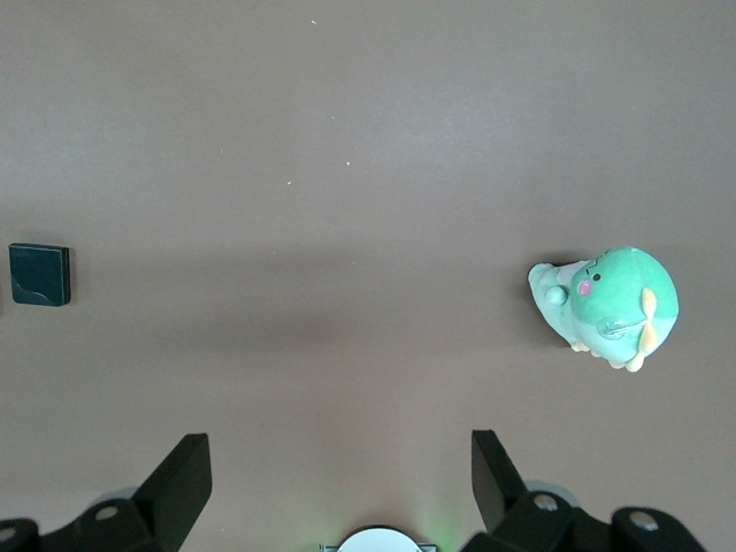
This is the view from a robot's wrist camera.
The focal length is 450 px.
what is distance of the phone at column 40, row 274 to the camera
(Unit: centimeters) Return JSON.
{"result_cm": 61.0}
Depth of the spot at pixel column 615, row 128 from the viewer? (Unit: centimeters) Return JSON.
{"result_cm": 57.7}
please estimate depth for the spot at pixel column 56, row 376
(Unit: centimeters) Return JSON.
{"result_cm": 66.4}
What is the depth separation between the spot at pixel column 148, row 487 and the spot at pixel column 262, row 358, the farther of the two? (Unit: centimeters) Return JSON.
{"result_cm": 53.8}
